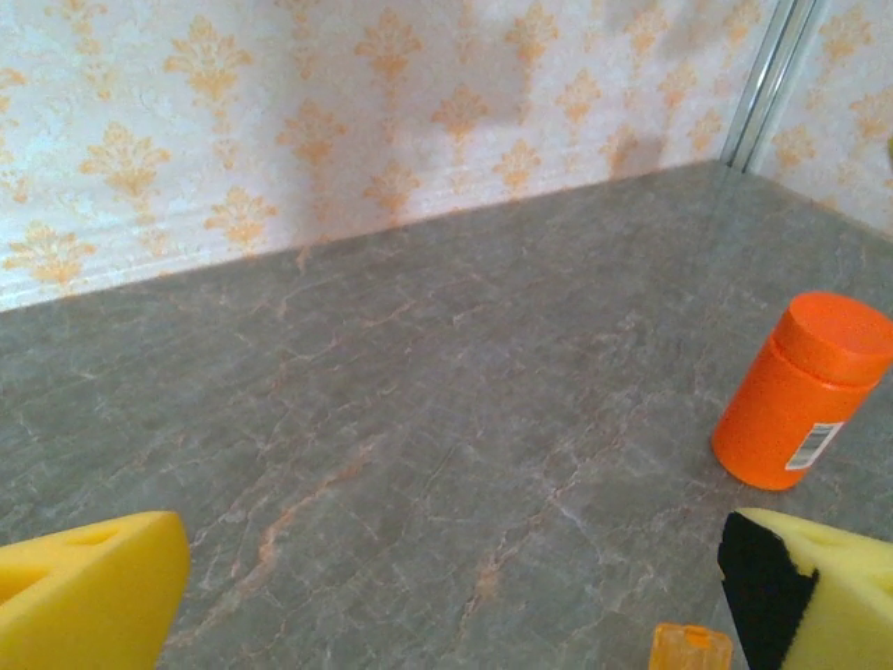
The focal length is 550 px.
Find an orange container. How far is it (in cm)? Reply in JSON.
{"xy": [826, 355], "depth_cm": 25.9}
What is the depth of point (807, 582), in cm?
7.3
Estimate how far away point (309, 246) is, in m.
0.509
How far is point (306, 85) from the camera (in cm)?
43.5
